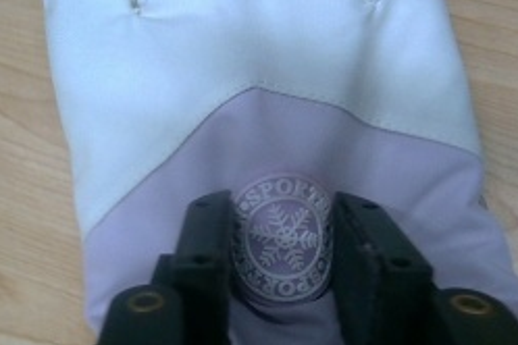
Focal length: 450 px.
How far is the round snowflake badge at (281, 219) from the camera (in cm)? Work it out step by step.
Actual size ≈ 2.9 cm
Edge pixels: (281, 175), (281, 302)
Size in the image = 302 − 175 = 127 px
Depth = focal length × actual size ÷ size in the image = 450 × 2.9 ÷ 127 = 10.3 cm
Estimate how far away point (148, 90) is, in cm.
11.0
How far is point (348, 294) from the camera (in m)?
0.087
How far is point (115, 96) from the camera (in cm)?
11.2
